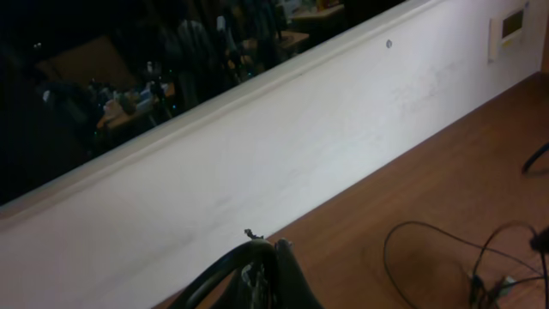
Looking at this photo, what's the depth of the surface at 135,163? 22.0 inches
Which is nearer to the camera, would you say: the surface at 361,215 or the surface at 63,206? the surface at 63,206
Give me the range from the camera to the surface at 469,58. 31.0 inches
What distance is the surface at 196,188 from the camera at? 24.7 inches
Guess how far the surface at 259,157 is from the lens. 25.9 inches
